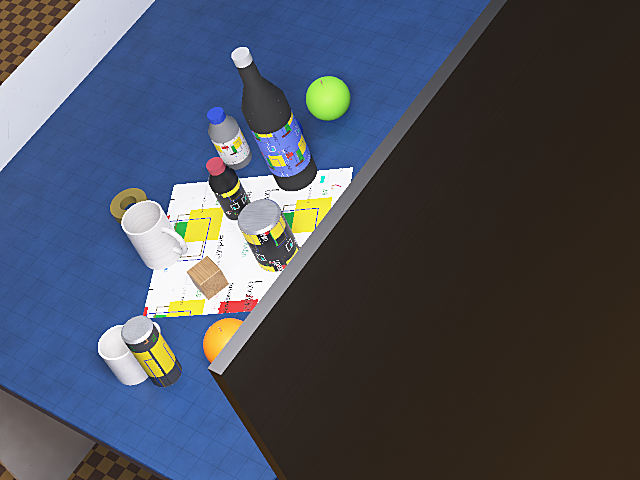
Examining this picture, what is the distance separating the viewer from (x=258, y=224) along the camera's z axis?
2275 mm

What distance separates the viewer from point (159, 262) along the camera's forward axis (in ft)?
7.917

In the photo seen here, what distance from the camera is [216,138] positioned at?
246.4 centimetres

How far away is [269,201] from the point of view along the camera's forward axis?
7.543 ft

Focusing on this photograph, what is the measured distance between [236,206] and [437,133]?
0.752 metres

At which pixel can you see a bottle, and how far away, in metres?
[274, 127], 2.329 metres

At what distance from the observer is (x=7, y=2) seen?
14.167ft

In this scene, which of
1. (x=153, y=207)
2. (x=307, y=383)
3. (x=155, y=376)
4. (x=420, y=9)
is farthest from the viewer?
(x=420, y=9)

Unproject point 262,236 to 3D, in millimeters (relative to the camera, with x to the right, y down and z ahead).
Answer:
(-92, -6, 2272)

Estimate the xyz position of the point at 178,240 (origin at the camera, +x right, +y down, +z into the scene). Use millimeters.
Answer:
(-236, 1, 2363)

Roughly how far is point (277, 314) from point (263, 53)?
1199 millimetres

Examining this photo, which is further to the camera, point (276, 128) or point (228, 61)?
point (228, 61)

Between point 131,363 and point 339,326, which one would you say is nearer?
point 339,326

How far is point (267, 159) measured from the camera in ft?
7.879

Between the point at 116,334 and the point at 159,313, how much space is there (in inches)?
4.13

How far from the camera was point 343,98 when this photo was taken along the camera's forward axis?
8.153 feet

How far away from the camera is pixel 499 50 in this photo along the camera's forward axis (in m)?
1.786

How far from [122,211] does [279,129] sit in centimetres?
36.0
